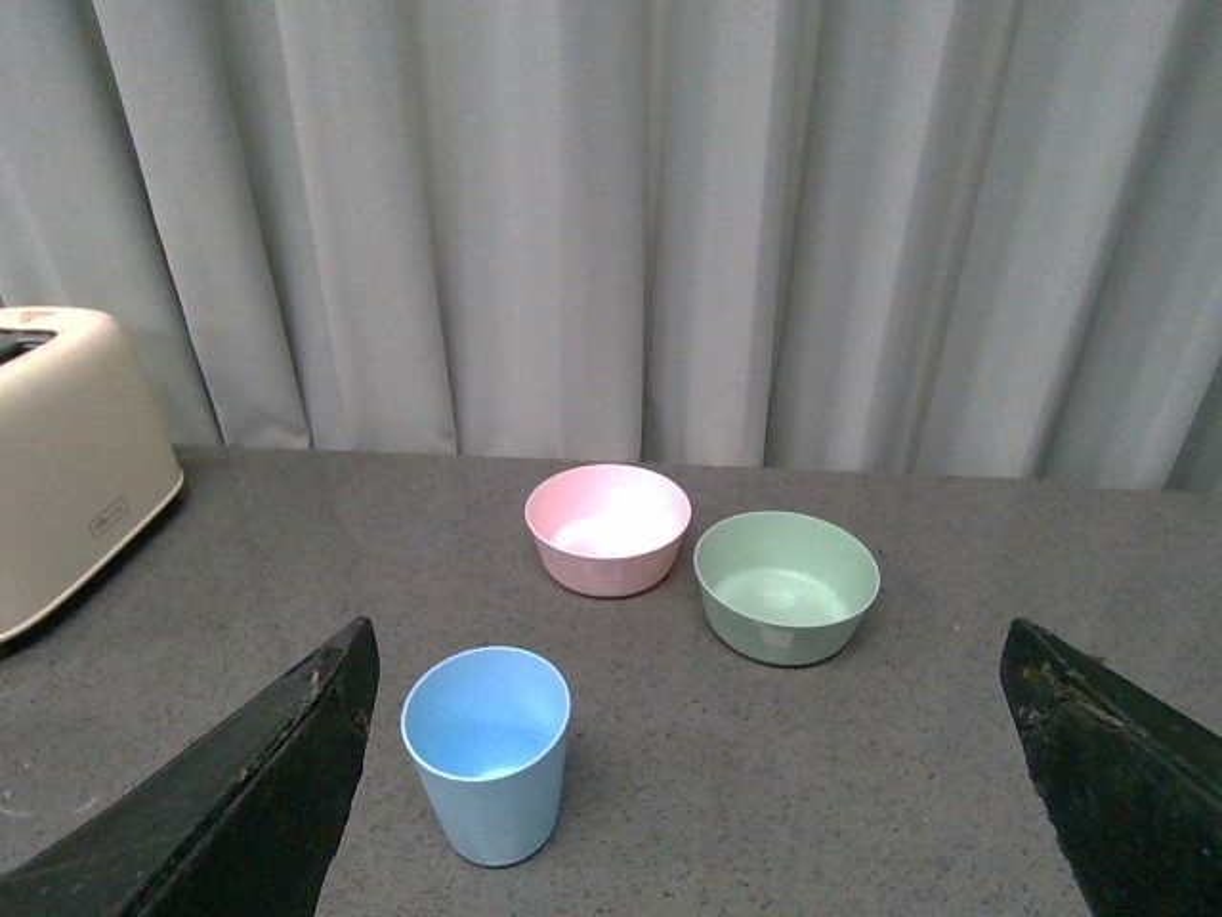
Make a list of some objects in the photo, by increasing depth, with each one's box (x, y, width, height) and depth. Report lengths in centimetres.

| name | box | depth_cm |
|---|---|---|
| blue cup | [401, 646, 170, 221] | 39.8 |
| cream toaster | [0, 306, 183, 338] | 53.3 |
| green bowl | [695, 512, 185, 155] | 53.6 |
| pink bowl | [525, 464, 166, 134] | 60.1 |
| gray curtain | [0, 0, 1222, 489] | 60.8 |

